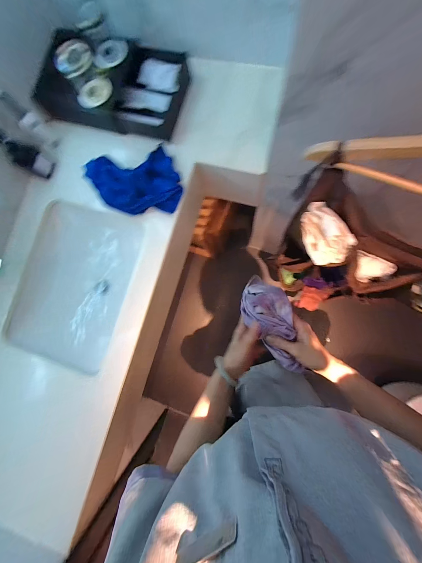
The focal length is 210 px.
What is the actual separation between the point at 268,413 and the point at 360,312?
1.35 m

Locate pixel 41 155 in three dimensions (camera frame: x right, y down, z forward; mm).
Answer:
(-515, -383, 634)

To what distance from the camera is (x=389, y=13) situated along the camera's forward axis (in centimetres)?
23.5

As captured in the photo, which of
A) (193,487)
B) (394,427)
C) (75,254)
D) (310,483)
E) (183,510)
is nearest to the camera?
(310,483)

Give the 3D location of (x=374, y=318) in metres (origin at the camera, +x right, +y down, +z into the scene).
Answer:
(1.026, 0.231, 1.310)

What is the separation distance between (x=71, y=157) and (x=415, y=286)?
98.9cm

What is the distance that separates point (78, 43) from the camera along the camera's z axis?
0.50 m

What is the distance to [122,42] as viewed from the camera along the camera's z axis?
58.1 centimetres

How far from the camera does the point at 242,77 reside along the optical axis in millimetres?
572

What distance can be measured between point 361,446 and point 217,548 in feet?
0.54

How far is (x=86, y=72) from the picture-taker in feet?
1.79

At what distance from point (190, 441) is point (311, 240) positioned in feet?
1.39

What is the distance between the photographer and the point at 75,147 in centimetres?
69.3

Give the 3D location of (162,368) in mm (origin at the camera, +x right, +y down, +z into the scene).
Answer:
(-297, 534, 1275)

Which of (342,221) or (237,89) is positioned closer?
(342,221)

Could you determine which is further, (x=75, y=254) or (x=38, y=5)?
(x=75, y=254)

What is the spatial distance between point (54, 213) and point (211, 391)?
0.76 meters

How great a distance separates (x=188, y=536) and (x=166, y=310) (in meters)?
0.58

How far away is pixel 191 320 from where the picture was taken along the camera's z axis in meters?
1.41

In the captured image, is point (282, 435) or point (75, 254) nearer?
point (282, 435)

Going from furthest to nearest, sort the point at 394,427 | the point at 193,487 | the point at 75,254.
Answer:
the point at 75,254 > the point at 394,427 > the point at 193,487

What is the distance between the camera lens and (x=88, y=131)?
69.3 centimetres

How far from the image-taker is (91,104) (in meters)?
0.57
